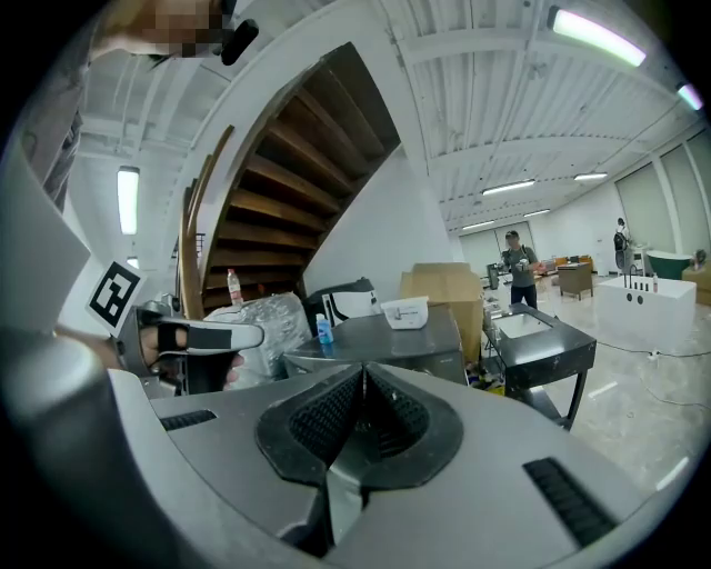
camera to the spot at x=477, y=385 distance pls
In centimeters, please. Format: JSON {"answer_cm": 101}
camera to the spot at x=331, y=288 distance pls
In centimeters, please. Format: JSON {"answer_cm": 152}
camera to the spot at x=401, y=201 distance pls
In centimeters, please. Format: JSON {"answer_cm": 174}
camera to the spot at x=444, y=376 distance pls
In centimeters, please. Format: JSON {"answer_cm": 33}
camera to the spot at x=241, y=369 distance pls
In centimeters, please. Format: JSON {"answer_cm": 73}
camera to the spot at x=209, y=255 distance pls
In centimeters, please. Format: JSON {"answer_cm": 103}
